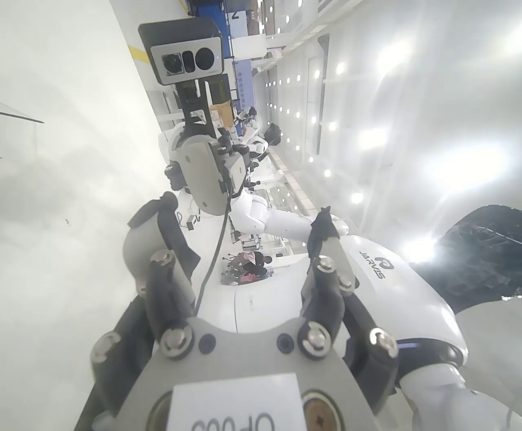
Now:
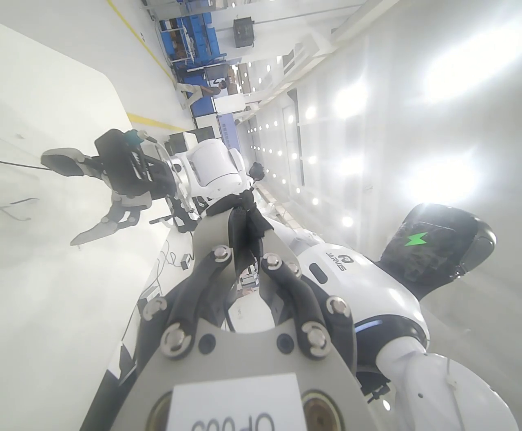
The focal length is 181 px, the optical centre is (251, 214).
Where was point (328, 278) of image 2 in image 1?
[359, 283]
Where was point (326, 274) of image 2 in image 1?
[358, 279]
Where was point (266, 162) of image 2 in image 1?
[282, 124]
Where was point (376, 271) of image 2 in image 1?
[419, 283]
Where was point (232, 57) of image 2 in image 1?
out of view
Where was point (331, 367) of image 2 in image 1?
on the gripper
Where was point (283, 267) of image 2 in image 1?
moved
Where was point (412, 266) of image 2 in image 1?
[460, 279]
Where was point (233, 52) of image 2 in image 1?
out of view
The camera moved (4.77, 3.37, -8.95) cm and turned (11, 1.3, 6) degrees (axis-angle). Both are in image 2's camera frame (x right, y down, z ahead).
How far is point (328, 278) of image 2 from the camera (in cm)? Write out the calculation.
In image 1: (359, 283)
Lens distortion: small
Without the rotation = (359, 283) rotated by (-11, -1.3, -6) degrees = (372, 312)
Parallax in x = 372 - 328 = 44 px
Pixels from centre = 372 - 251 = 121 px
Depth = (focal length * move right - pixels from centre * move ahead) / parallax = (181 * 4.77 - 121 * (-8.95)) / 44 = (863.37 - (-1082.95)) / 44 = 1946.32 / 44 = 44.2 cm
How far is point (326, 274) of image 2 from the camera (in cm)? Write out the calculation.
In image 1: (358, 279)
Lens distortion: small
Without the rotation = (358, 279) rotated by (-11, -1.3, -6) degrees = (370, 308)
Parallax in x = 370 - 326 = 44 px
Pixels from centre = 370 - 251 = 119 px
Depth = (focal length * move right - pixels from centre * move ahead) / parallax = (181 * 4.77 - 119 * (-8.95)) / 44 = (863.37 - (-1065.05)) / 44 = 1928.42 / 44 = 43.8 cm
